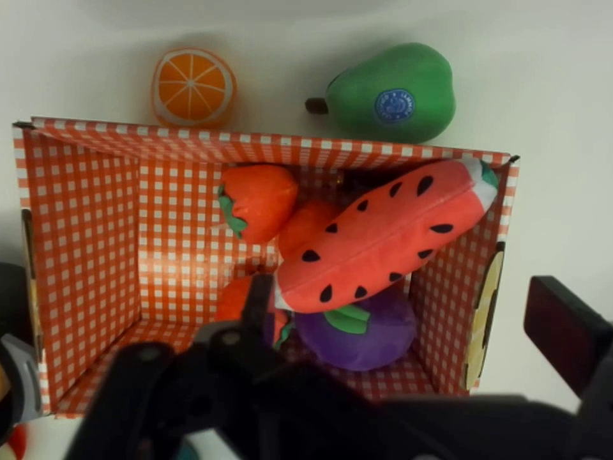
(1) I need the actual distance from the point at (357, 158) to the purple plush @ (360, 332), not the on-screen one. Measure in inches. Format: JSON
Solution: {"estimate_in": 4.4}
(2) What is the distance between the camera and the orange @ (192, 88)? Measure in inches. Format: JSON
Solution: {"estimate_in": 11.5}
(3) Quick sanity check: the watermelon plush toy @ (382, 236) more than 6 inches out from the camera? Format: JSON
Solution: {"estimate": true}
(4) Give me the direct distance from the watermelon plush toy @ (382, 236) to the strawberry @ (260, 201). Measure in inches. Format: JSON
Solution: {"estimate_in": 3.5}
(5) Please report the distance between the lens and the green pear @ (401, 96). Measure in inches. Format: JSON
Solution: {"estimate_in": 10.8}
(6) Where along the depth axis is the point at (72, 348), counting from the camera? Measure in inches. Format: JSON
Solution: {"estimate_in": 11.8}
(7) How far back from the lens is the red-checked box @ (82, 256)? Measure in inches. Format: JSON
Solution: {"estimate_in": 11.7}
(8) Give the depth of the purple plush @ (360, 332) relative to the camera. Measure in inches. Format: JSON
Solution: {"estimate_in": 11.7}
